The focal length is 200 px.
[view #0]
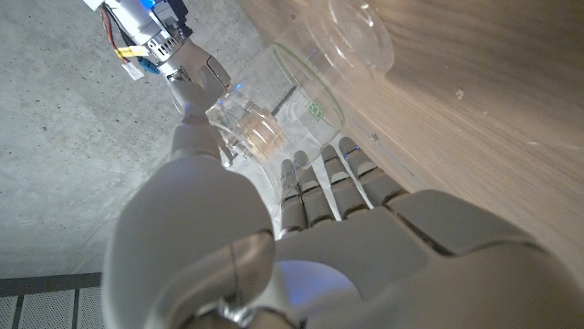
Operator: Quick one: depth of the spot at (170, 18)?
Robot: 24.2 centimetres
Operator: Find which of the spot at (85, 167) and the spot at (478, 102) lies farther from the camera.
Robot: the spot at (85, 167)
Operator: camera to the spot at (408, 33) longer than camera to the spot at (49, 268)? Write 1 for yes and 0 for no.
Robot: 0
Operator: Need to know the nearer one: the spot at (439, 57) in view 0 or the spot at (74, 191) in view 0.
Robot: the spot at (439, 57) in view 0
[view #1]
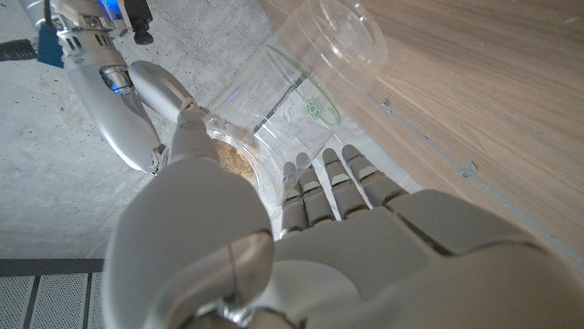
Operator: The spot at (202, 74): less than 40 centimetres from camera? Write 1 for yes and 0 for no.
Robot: 0
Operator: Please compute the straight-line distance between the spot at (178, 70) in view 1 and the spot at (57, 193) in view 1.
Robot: 71.1 centimetres
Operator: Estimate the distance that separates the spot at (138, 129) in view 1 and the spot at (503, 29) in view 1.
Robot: 30.5 centimetres
